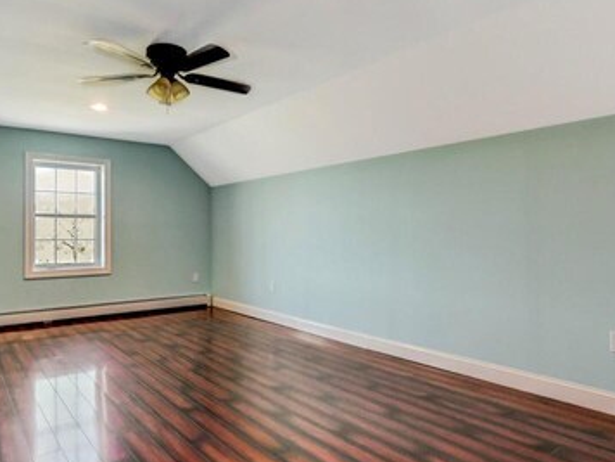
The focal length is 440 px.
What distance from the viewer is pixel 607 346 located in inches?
121

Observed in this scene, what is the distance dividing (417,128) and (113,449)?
326 centimetres

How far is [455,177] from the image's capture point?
12.7 feet

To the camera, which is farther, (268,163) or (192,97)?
(268,163)

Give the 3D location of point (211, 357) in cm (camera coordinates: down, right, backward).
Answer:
(118, -92, -402)

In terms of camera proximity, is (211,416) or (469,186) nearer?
(211,416)

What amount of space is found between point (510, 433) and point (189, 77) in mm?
3012

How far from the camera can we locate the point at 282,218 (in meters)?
5.62

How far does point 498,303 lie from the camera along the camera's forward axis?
3585 millimetres

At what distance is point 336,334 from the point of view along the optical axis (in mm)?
4843

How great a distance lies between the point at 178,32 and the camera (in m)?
2.68

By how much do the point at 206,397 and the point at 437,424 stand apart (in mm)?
1534

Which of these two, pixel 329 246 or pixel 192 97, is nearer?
pixel 192 97

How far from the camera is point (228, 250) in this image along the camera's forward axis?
6.48 metres

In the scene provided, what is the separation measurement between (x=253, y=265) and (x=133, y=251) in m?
1.71

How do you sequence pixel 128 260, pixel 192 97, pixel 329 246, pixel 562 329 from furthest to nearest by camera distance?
1. pixel 128 260
2. pixel 329 246
3. pixel 192 97
4. pixel 562 329

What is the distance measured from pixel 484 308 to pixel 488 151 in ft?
4.11

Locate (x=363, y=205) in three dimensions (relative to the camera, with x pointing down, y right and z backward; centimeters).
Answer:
(-26, 54, -462)

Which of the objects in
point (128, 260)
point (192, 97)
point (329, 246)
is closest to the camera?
point (192, 97)

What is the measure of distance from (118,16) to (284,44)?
107cm

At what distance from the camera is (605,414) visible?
3.02 meters

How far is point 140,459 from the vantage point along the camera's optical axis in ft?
7.08

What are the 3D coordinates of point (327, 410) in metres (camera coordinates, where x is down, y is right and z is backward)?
(1.18, 0.11, -2.89)
